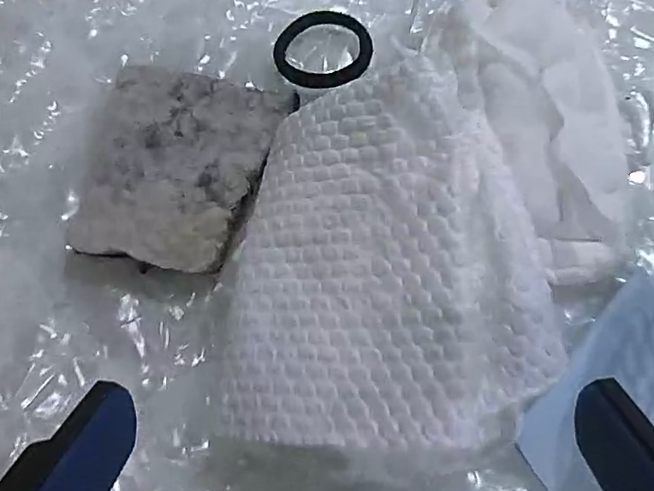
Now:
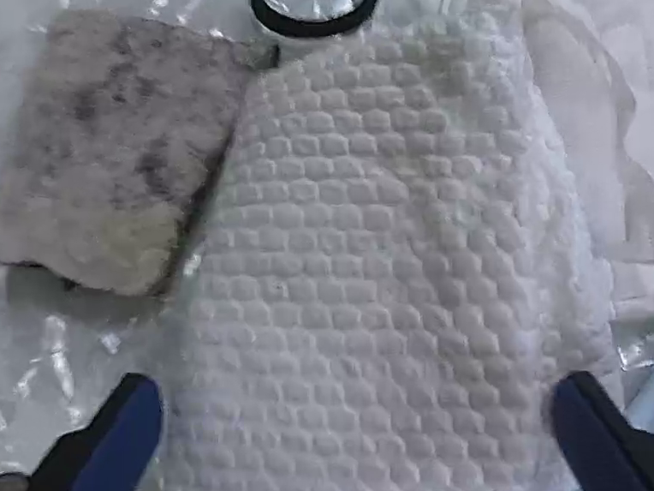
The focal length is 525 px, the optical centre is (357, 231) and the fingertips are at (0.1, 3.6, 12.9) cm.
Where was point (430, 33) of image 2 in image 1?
[388, 76]
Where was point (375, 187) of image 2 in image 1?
[358, 182]
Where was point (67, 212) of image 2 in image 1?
[143, 215]
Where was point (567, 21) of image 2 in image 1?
[509, 64]
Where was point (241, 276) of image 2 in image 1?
[272, 247]
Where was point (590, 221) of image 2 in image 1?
[527, 208]
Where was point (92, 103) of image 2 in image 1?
[158, 137]
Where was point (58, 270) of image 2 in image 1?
[138, 256]
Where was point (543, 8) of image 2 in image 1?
[492, 54]
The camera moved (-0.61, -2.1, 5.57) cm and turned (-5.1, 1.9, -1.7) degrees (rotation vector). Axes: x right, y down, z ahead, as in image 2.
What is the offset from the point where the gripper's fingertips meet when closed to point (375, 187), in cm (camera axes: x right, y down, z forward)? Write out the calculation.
Same point in image 1: (358, 182)
Lens distortion: small
Corrected for the turn = (358, 182) rotated by (5.1, -1.9, 1.7) degrees = (343, 134)
Disparity in y = 134 - 187 = -53 px
Pixels from centre = 134 - 231 = -97 px
Depth = (focal length * move down - pixels from centre * move ahead) / disparity = (525 * (-2.1) - (-97) * 5.57) / (-53) = (-1102.5 - (-540.29)) / (-53) = -562.21 / (-53) = 10.6 cm
Right of the camera = (x - centre x) * depth / focal length = (375 - 357) * 10.6 / 525 = 0.4 cm
Down from the camera = (y - centre y) * depth / focal length = (187 - 231) * 10.6 / 525 = -0.9 cm
Offset = (right, down, depth) - fingertips = (0.4, -0.9, 10.6) - (0.1, 3.6, 12.9) = (0.3, -4.5, -2.3) cm
Between the fingers? no
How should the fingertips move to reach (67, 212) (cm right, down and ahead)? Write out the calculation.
Same point in image 1: (143, 215)
Lens distortion: too large to triangulate
Depth ~ 13.9 cm
Right of the camera ~ -8.6 cm
Down from the camera ~ -0.6 cm
Offset = (right, down, depth) - fingertips = (-8.6, -0.6, 13.9) - (0.1, 3.6, 12.9) = (-8.7, -4.2, 1.0) cm
Between the fingers? no
